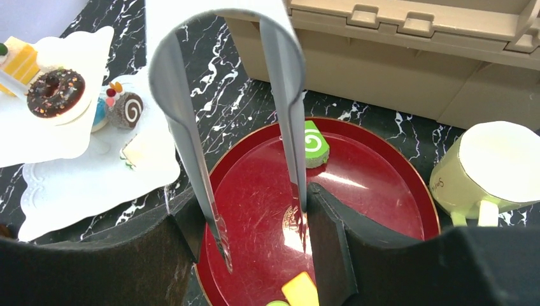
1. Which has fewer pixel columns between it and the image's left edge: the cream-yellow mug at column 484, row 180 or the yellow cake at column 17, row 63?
The yellow cake
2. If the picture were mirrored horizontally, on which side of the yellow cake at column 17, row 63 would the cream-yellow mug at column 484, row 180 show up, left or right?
Left
